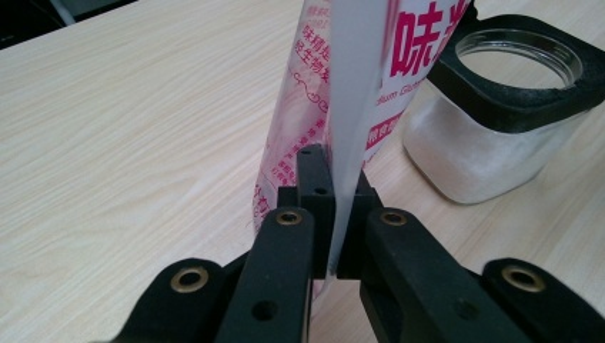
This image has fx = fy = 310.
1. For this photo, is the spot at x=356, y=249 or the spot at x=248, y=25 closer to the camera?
the spot at x=356, y=249
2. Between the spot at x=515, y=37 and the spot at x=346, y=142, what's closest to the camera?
the spot at x=346, y=142
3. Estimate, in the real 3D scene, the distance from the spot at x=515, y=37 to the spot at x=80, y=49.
434 millimetres
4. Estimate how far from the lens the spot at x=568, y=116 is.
138 millimetres
